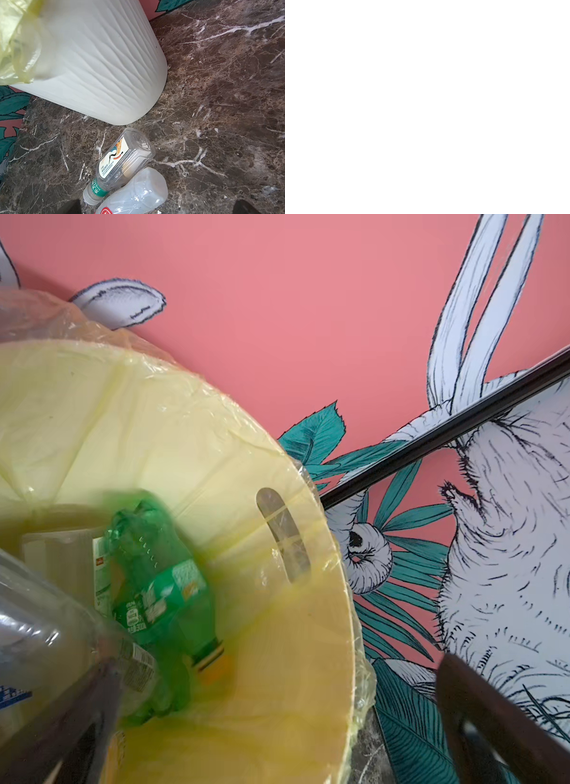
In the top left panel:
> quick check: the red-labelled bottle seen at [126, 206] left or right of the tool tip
Left
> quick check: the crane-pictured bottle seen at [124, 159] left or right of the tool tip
Left
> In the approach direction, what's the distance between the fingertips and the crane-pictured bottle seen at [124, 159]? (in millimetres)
136 mm
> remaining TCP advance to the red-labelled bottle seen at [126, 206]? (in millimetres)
91 mm
